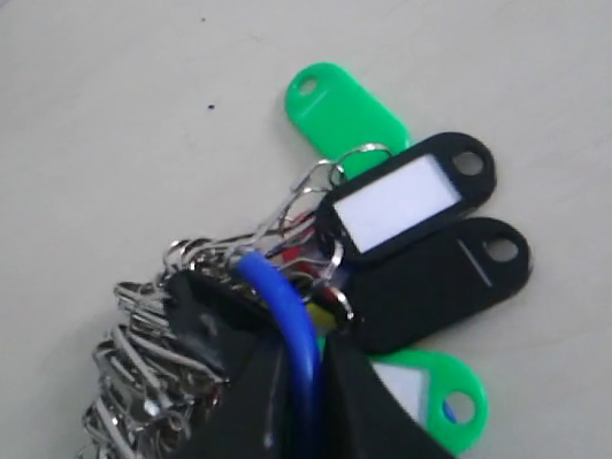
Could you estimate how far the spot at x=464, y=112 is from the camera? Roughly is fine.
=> That's 0.14 meters.
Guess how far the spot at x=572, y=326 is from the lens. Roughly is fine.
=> Estimated at 0.12 meters.
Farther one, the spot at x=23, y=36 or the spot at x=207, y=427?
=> the spot at x=23, y=36
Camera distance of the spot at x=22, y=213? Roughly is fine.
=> Somewhere near 0.21 meters.
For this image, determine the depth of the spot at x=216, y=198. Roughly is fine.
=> Estimated at 0.17 meters.
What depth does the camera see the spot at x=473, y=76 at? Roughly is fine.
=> Roughly 0.15 meters from the viewpoint.
